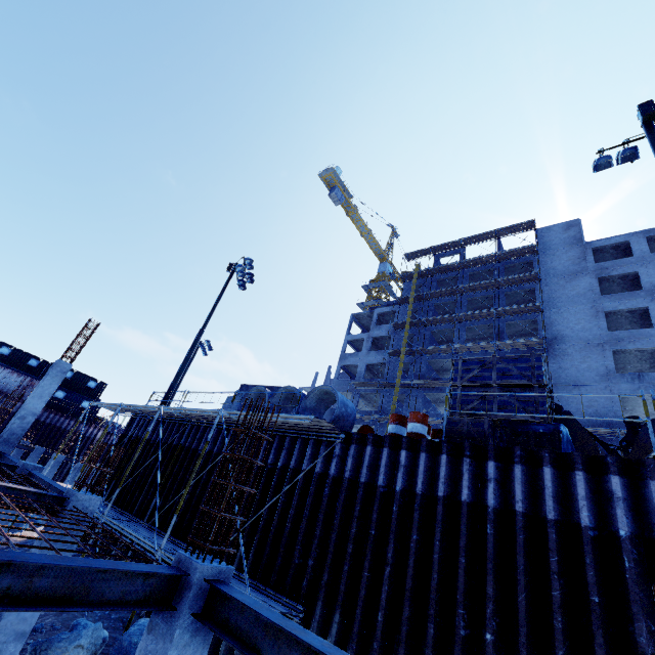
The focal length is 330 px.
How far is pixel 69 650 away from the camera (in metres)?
6.94

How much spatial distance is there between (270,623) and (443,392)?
33015 mm

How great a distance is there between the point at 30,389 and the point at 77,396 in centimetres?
431

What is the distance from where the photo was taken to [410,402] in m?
35.4

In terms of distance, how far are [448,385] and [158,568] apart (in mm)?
32802

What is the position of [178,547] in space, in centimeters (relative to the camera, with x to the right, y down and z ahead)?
(-462, 681, 1016)

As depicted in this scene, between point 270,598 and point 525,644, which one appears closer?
point 525,644

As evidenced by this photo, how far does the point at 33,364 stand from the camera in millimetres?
38750

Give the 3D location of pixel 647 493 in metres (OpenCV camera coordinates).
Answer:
(5.35, 2.78, 5.48)

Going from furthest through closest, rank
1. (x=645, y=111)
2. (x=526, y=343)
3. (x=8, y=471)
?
1. (x=526, y=343)
2. (x=645, y=111)
3. (x=8, y=471)

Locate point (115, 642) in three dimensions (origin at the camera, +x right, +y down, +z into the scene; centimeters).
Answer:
(-558, 827, 860)

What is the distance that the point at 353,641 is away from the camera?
6621mm

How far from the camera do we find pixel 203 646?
13.7 ft

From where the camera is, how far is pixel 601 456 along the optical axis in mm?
6082

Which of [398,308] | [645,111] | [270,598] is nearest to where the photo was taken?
[270,598]

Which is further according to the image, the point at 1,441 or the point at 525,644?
the point at 1,441

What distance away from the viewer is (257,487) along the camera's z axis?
34.0 feet

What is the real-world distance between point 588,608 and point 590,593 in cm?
21

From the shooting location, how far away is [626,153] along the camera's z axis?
10664 millimetres

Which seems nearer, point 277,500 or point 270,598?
point 270,598

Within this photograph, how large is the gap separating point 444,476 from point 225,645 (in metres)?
6.86

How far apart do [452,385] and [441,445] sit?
7.26ft

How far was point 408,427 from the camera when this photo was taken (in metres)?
9.20
